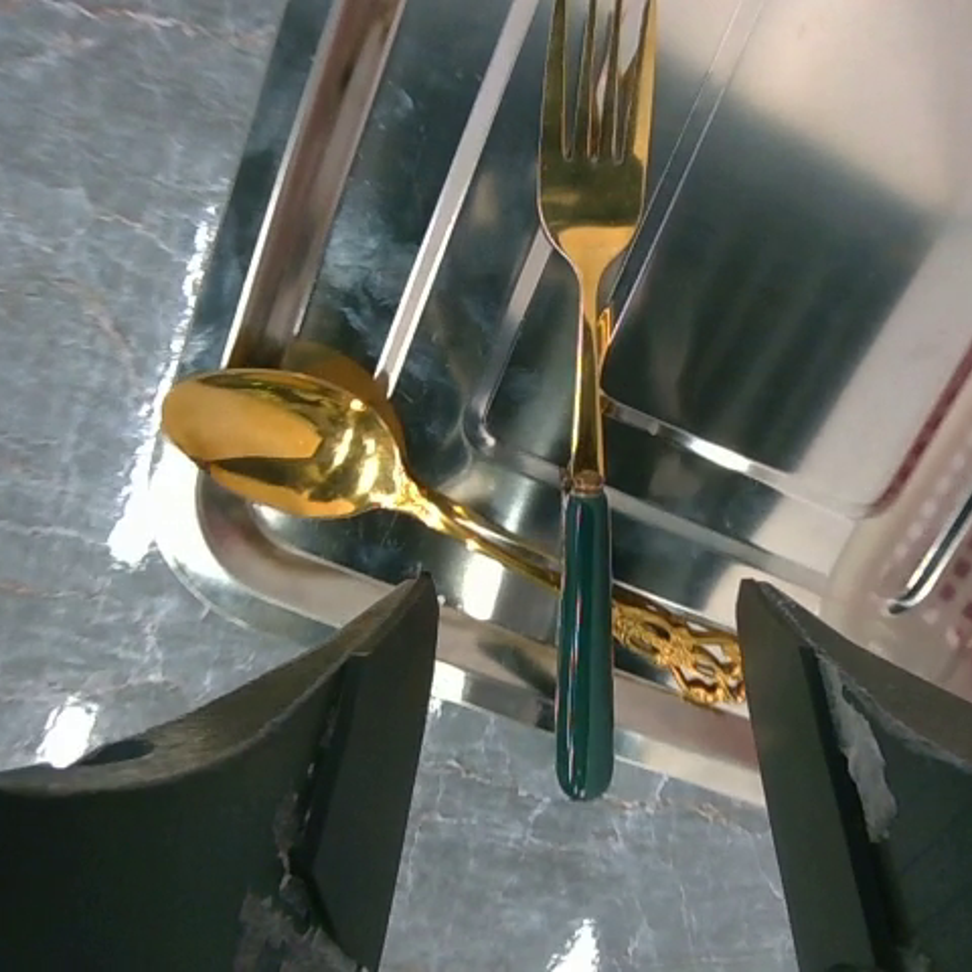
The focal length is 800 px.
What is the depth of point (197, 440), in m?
0.17
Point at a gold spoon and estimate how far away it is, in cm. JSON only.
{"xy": [304, 446], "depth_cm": 17.5}
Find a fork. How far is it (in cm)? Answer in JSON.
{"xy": [592, 167], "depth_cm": 16.9}
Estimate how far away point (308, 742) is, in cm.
8.3
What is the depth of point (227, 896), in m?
0.07
